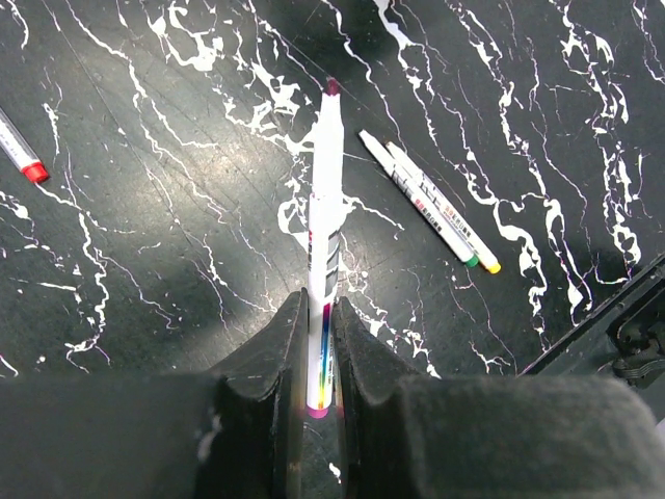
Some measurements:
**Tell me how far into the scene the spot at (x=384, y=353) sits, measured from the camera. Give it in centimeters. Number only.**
9.2

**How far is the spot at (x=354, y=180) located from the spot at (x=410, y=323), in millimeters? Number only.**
111

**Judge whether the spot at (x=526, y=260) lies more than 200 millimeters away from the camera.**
yes

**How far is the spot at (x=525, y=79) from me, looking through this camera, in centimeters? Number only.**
32.1

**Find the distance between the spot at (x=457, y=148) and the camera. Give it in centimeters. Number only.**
30.3

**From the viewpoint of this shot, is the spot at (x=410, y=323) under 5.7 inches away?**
no

